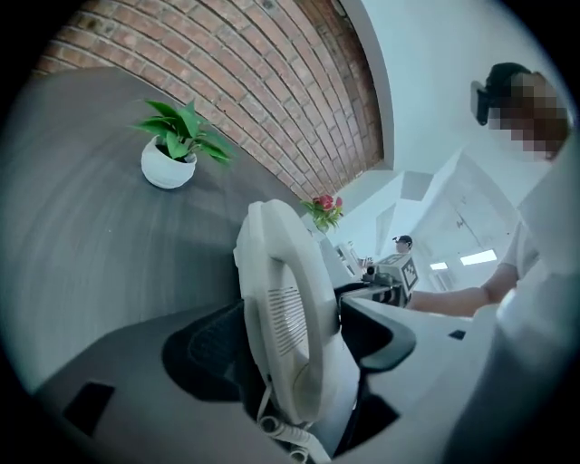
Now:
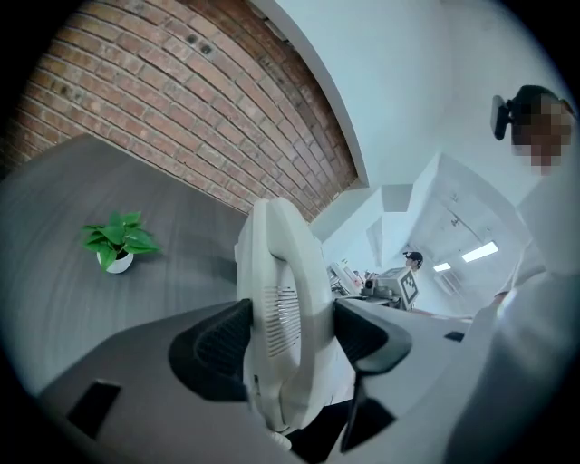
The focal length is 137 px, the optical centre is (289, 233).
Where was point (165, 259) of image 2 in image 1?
[220, 192]
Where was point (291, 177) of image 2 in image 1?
[325, 145]
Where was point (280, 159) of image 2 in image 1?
[319, 126]
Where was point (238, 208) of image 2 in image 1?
[269, 170]
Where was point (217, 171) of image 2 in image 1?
[256, 125]
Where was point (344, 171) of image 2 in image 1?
[373, 150]
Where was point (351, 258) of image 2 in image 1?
[357, 241]
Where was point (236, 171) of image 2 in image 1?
[275, 129]
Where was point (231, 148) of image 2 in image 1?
[275, 104]
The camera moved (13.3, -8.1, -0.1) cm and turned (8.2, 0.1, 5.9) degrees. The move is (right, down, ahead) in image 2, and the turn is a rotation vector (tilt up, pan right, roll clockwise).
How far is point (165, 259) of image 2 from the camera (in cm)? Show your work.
In image 1: (220, 192)
Lens distortion: too large to triangulate
Estimated depth ≈ 22.6 cm
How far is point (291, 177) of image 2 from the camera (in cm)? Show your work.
In image 1: (325, 145)
Lens distortion: too large to triangulate
Estimated depth ≈ 69.9 cm
